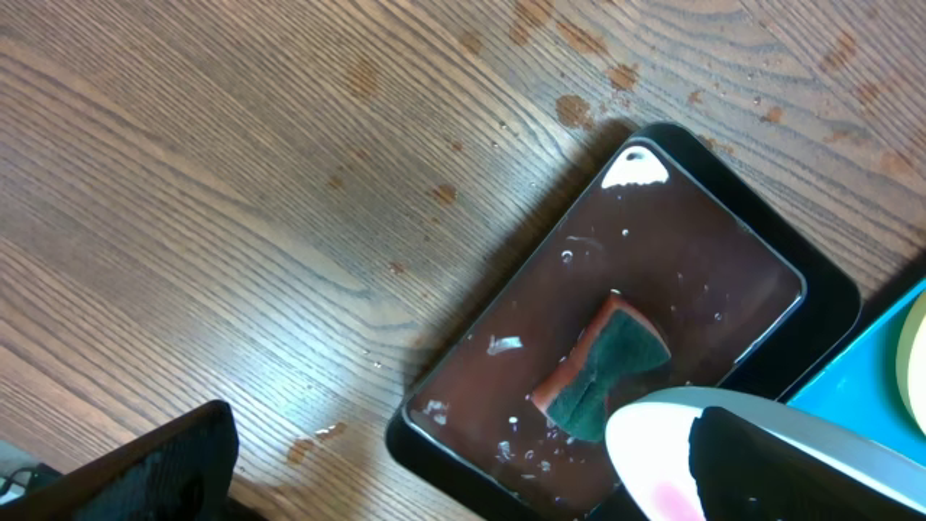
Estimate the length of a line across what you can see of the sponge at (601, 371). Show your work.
Actual span ≈ 9.3 cm
Opposite edges: (558, 424), (646, 318)
Apparent span = √((646 − 558)² + (424 − 318)²) = 138 px
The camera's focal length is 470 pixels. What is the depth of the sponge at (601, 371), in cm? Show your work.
Distance = focal length × actual span / apparent span = 470 × 9.3 / 138 = 31.7 cm
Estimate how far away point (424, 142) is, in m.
0.300
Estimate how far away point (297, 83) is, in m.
0.291
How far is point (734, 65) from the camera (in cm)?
29.0
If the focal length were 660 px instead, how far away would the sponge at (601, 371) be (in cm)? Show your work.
Distance = focal length × actual span / apparent span = 660 × 9.3 / 138 = 44.5 cm
